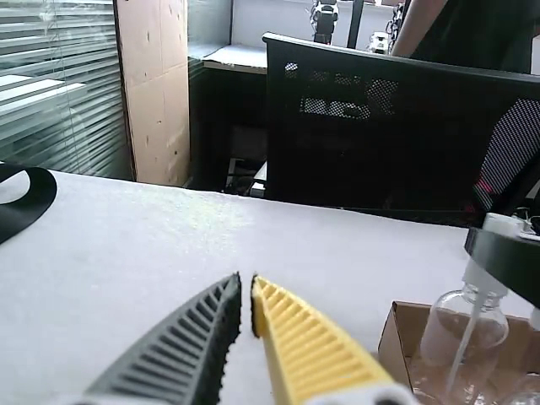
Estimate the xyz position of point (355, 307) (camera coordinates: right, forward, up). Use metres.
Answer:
(0.081, 0.361, -0.099)

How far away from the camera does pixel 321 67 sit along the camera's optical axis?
0.564 m

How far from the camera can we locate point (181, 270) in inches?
14.99

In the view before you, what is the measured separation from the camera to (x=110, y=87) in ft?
3.243

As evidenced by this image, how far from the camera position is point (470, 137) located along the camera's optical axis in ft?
1.938

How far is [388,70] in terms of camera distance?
0.548 meters

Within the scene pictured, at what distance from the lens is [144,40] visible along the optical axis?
106.4 cm

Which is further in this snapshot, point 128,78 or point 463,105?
point 128,78

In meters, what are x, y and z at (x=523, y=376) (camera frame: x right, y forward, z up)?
(0.193, 0.288, -0.132)

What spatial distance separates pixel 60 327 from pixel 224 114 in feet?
5.083

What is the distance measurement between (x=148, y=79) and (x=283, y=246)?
88.0 centimetres

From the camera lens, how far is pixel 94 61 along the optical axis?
909 millimetres

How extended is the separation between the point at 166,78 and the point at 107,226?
916 mm

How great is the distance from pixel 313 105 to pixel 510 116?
0.291m

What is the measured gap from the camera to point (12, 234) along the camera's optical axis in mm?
399

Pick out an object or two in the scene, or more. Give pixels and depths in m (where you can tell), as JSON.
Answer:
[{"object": "box", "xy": [403, 334]}, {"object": "capped bottle", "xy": [462, 331], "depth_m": 0.222}]

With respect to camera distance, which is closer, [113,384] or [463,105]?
[113,384]
